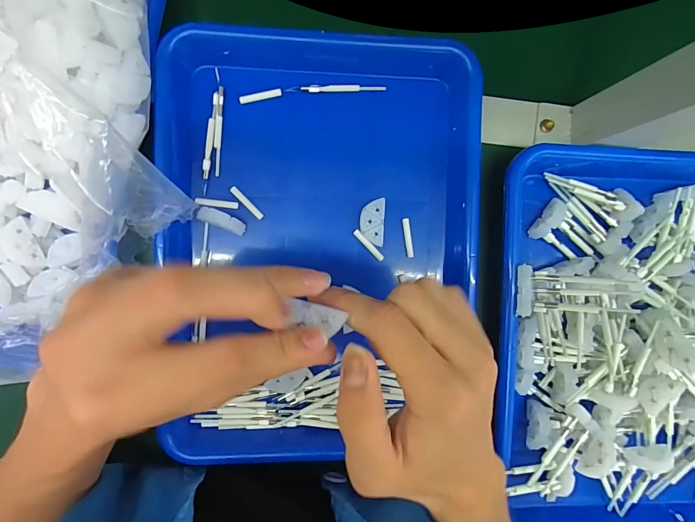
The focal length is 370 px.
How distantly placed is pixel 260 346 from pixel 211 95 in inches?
9.17

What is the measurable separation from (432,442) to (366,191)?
208 millimetres

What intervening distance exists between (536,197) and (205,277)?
11.44 inches

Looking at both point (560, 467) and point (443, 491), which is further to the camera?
point (560, 467)

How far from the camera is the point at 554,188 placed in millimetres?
312

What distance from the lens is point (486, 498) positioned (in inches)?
8.08

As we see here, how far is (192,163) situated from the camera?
293mm

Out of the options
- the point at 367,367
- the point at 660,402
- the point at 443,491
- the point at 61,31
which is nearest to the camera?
the point at 367,367

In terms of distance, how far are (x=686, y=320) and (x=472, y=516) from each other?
239 mm

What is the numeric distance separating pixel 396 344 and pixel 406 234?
0.518ft

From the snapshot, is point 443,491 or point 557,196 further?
point 557,196

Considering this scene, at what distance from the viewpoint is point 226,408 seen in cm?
30.3

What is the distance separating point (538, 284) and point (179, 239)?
29.2cm

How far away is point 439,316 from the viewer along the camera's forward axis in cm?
18.3

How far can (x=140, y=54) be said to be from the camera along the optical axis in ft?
0.813

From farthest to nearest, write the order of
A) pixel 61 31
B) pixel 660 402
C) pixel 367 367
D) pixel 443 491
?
pixel 660 402 → pixel 61 31 → pixel 443 491 → pixel 367 367

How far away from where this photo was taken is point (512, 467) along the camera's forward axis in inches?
11.74

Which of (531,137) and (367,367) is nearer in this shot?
(367,367)

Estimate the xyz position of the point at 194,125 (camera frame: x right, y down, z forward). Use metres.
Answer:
(-0.122, -0.108, 0.292)

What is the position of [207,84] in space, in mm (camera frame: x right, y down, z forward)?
(-110, -140, 289)

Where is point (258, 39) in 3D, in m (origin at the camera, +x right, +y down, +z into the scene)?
(-0.069, -0.173, 0.286)

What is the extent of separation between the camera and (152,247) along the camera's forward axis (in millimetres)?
269

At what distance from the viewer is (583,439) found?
29.7 cm
